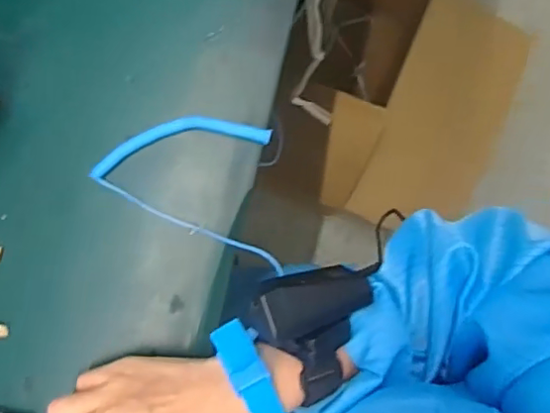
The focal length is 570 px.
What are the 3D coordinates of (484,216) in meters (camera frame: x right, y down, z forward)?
(0.129, 0.007, 0.377)

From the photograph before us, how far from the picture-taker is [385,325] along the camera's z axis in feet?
1.097

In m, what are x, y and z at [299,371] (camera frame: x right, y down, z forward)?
(0.012, 0.098, 0.337)

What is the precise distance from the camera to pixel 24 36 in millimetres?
388

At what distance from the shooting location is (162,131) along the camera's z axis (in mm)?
383

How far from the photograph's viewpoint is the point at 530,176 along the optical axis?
115.1 cm

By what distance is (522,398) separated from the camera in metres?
0.277

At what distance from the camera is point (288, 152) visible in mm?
1030

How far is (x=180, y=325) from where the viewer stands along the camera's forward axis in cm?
38.2

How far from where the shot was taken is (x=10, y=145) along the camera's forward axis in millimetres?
388

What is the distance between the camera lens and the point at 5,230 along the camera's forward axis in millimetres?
383
